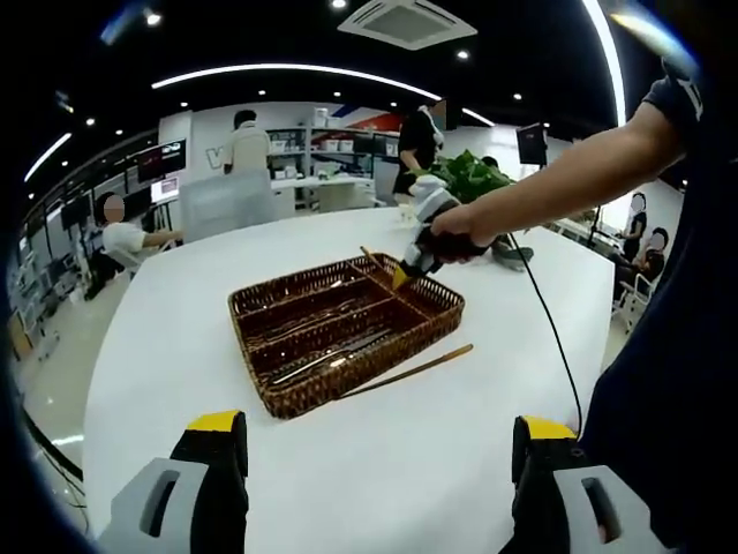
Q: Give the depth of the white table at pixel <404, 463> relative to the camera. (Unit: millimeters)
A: 213 millimeters.
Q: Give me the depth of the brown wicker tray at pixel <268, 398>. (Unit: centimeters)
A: 22.1 centimeters.
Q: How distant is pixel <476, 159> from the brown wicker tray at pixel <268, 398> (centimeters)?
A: 78.3 centimeters.
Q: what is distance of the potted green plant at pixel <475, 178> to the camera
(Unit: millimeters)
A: 572 millimeters.
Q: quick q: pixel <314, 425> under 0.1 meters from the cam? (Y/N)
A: N.
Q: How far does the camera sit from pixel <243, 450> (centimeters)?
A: 7.6 centimeters.
